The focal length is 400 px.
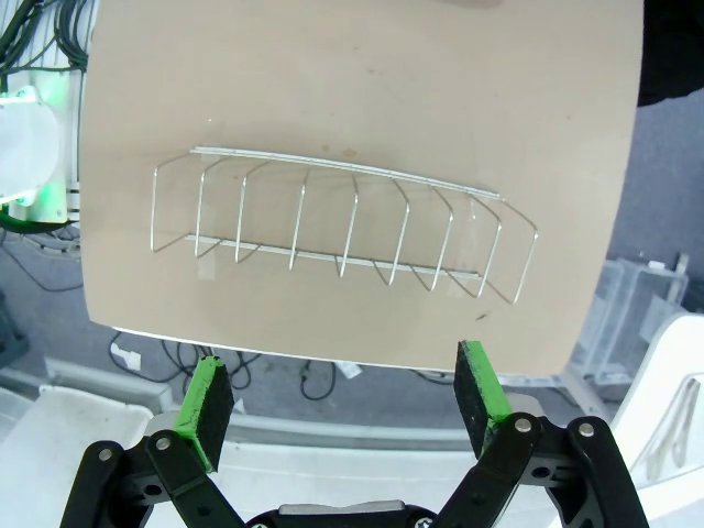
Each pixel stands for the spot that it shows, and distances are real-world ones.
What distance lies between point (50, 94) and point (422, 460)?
5.639ft

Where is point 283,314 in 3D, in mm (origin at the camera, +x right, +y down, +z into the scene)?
(-77, 45, 413)

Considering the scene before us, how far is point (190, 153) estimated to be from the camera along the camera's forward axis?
0.355 m

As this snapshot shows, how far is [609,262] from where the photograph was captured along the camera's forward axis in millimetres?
1320

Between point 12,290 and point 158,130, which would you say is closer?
point 158,130

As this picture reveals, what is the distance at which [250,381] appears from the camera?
1.541m

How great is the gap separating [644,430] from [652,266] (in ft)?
3.278

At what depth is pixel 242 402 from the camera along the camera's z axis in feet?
5.150

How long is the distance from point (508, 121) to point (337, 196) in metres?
0.186

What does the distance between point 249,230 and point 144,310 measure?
0.526ft

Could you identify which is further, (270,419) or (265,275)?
(270,419)

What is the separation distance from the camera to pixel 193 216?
14.74 inches

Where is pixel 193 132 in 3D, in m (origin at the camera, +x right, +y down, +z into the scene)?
(-0.157, -0.133, 0.348)

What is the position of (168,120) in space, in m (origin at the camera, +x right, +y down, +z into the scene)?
(-0.183, -0.147, 0.342)

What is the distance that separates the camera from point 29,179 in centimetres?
42.8

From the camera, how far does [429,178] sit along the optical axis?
0.373 m

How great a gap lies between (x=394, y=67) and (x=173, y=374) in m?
1.536

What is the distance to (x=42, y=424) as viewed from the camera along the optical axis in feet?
4.221

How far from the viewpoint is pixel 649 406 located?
64.4 cm

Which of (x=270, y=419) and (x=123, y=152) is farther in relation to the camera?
(x=270, y=419)

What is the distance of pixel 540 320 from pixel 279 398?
1.340 m
